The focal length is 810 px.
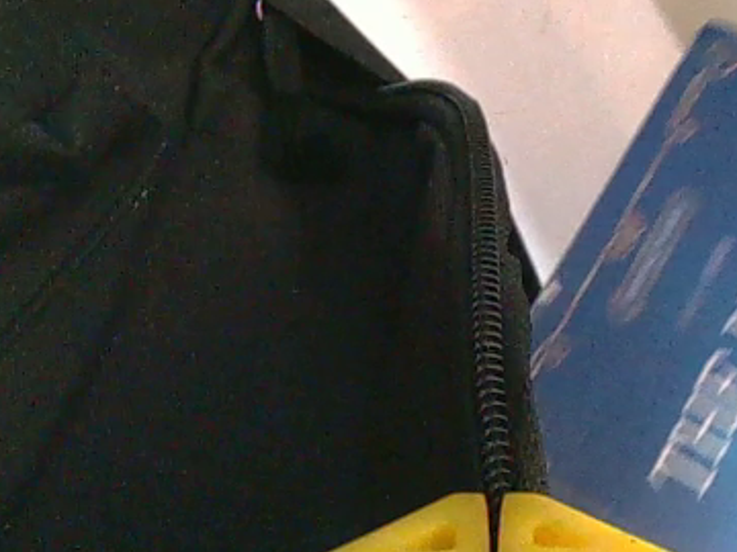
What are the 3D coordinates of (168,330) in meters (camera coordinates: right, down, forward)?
(-0.055, 0.015, 0.238)

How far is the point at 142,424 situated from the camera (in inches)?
8.96

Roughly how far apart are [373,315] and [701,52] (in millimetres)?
129

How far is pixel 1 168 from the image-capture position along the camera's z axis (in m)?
0.222

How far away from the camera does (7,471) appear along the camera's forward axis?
20.9 cm

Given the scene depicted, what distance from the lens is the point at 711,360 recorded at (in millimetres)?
193

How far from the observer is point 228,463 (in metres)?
0.236

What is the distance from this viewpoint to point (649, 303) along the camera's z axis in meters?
0.200

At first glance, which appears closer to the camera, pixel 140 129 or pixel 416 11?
pixel 140 129

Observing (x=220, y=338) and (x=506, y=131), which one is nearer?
(x=220, y=338)

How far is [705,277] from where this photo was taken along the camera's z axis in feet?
0.655

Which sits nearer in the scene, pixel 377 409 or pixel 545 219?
pixel 377 409

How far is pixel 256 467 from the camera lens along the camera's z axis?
23.9 centimetres

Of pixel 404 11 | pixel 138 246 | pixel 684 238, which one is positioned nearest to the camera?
pixel 684 238

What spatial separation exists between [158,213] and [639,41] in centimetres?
29.9

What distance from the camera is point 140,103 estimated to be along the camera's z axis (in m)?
0.250

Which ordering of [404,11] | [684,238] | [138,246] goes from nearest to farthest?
[684,238] < [138,246] < [404,11]

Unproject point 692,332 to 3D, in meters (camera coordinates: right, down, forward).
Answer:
(0.082, 0.014, 0.196)

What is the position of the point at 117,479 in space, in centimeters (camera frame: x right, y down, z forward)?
(-6.4, 5.2, 22.1)

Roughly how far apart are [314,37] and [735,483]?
0.185 m

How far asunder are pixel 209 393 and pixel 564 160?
0.667ft
